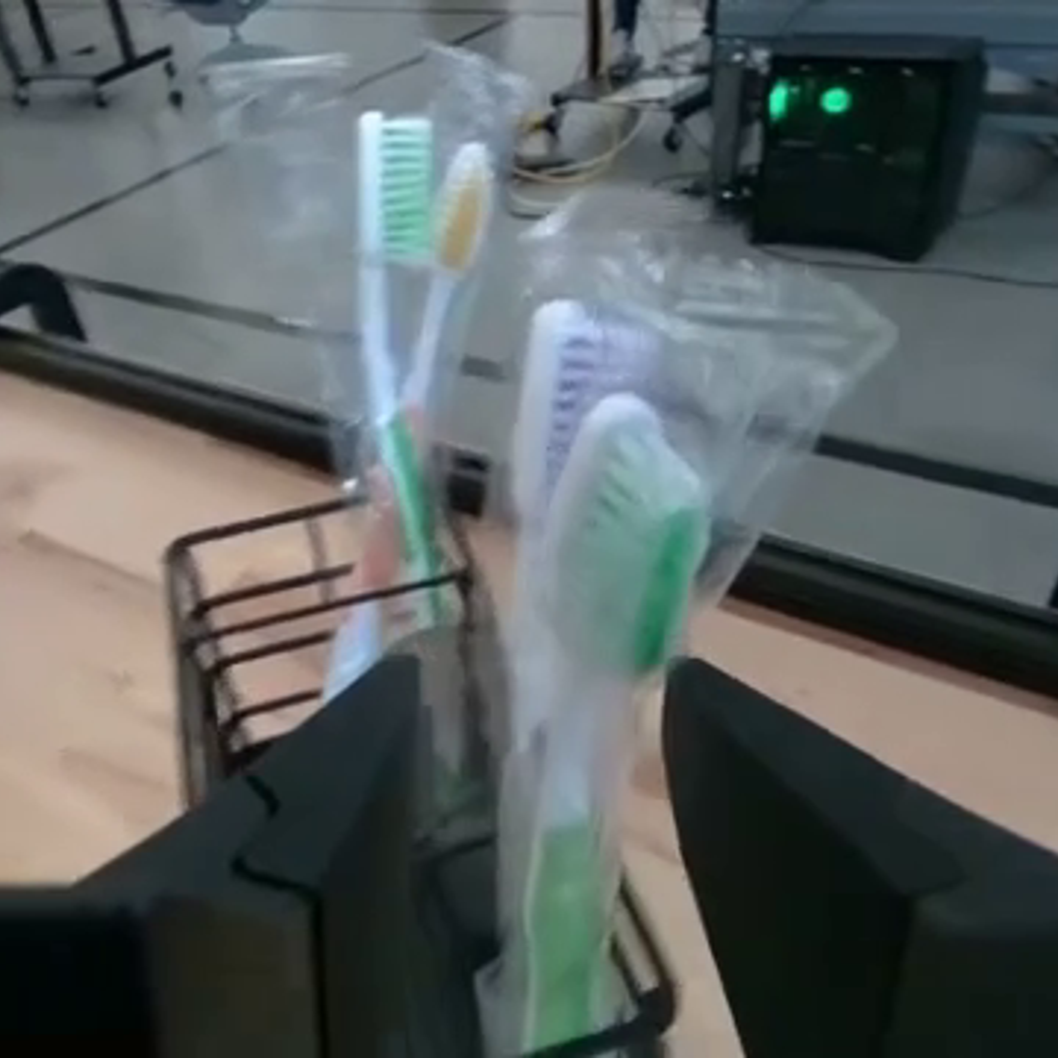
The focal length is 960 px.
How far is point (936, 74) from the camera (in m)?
2.301
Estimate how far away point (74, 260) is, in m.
3.036
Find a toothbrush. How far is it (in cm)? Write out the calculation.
Pixel: (462, 207)
Opposite edges: (424, 401), (476, 145)
Size in pixels = sqrt((476 - 424)**2 + (401 - 145)**2) = 261 px
Actual size ~ 5.9 cm
Depth = focal length * actual size / size in pixels = 960 * 5.9 / 261 = 21.7 cm
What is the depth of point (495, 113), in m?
0.216
